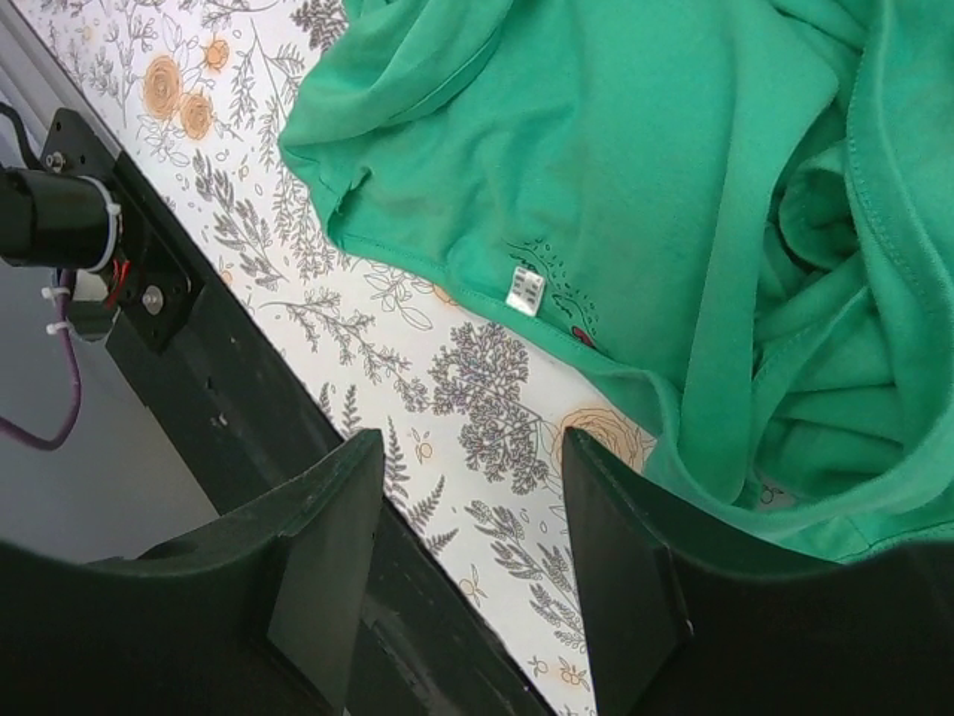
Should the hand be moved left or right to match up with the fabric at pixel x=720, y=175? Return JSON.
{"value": "right"}
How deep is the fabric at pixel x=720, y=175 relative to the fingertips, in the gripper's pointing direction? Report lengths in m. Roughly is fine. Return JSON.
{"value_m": 0.07}
